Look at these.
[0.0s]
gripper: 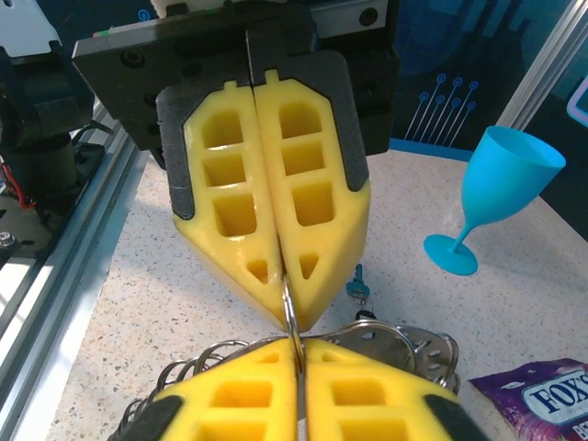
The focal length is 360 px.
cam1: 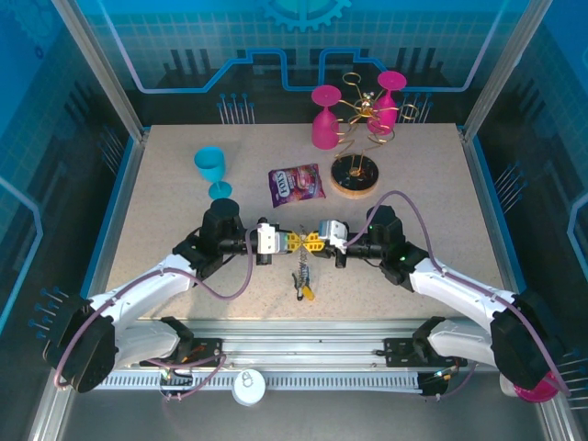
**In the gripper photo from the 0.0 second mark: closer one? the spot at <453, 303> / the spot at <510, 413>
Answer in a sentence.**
Between the spot at <453, 303> and the spot at <510, 413>, the one more in the foreground is the spot at <510, 413>.

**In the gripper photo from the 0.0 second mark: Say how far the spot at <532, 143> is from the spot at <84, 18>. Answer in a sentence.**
Measured point to point, the spot at <532, 143> and the spot at <84, 18> are 26.1 inches apart.

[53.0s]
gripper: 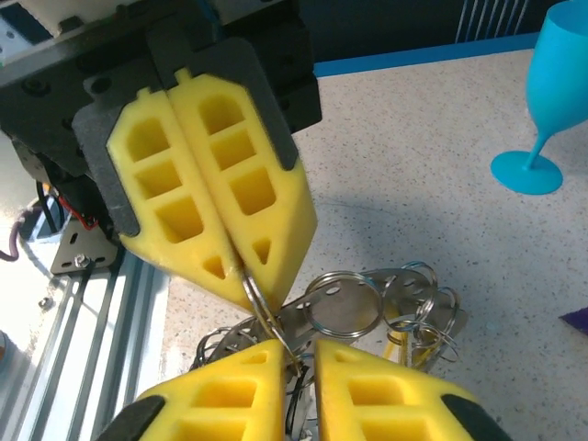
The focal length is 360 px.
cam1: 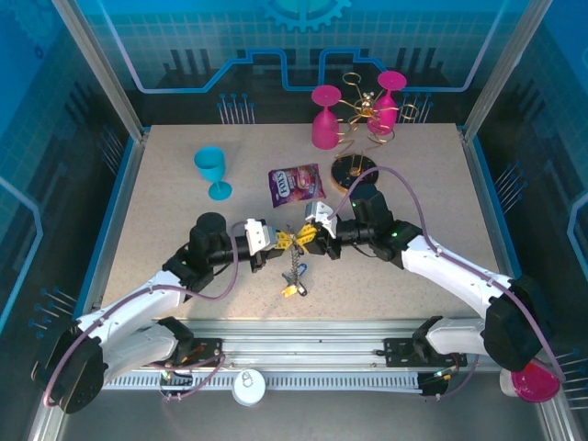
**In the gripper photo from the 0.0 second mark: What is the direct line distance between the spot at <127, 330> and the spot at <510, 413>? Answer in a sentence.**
In the real scene, the spot at <127, 330> and the spot at <510, 413> are separated by 13.0 inches, point to point.

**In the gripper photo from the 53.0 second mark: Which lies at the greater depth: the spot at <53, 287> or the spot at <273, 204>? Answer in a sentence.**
Of the spot at <53, 287> and the spot at <273, 204>, the one farther from the camera is the spot at <53, 287>.

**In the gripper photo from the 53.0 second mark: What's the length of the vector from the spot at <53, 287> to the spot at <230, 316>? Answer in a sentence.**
The distance of the spot at <53, 287> from the spot at <230, 316> is about 7.6 inches.

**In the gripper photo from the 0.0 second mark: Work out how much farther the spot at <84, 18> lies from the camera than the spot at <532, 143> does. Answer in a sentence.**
Seen from the camera, the spot at <84, 18> lies further off than the spot at <532, 143> by about 6.4 inches.

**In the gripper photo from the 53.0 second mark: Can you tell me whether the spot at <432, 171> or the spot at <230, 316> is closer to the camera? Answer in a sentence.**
Looking at the spot at <432, 171> and the spot at <230, 316>, what sits nearer the lens is the spot at <230, 316>.

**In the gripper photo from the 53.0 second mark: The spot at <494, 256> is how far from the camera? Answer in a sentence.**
The spot at <494, 256> has a depth from the camera of 13.6 inches.

